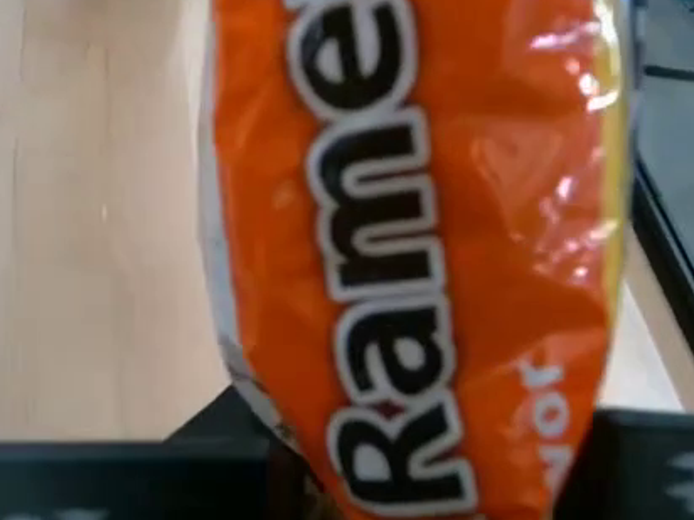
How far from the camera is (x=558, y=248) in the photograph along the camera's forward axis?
0.06 meters

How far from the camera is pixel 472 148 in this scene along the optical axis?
54 millimetres

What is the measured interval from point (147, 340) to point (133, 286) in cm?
2.9

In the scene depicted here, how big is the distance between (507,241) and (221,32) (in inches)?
1.44

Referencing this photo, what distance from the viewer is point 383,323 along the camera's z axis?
56 mm

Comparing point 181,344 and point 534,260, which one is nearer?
point 534,260

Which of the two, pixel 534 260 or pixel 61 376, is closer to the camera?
pixel 534 260

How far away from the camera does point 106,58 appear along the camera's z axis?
0.32 metres

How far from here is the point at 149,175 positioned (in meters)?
0.30

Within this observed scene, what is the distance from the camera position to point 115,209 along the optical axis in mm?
281

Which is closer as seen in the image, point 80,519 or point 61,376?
point 80,519

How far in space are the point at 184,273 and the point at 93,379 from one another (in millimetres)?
70

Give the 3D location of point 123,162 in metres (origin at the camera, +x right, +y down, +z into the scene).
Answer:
(-0.126, -0.055, 0.296)

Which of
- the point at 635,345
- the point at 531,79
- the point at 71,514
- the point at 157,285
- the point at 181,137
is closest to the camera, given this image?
the point at 71,514

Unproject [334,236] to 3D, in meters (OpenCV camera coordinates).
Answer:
(-0.001, -0.002, 0.056)

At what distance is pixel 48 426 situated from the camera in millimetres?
224

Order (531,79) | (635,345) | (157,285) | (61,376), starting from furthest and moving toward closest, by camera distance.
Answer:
(635,345) → (157,285) → (61,376) → (531,79)

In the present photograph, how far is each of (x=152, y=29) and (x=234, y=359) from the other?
350mm

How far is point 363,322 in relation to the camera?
56 millimetres

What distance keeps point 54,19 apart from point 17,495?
367 millimetres

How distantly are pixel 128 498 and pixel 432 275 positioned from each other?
0.03 metres

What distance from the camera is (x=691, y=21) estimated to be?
8.674ft

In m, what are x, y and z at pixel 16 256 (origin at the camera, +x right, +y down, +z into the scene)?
(-0.160, -0.002, 0.249)
